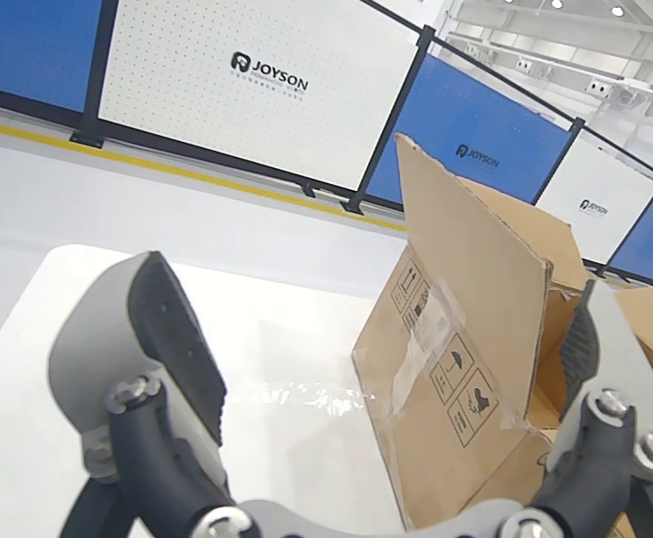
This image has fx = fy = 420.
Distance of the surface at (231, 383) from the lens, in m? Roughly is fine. 0.41 m.
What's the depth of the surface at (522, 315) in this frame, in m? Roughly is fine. 0.21 m.
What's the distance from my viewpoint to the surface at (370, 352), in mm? 454 mm.
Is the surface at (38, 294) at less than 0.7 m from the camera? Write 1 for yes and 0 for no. 1
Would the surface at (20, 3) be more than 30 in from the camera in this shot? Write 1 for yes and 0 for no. 1
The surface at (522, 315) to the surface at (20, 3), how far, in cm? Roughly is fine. 234 cm.
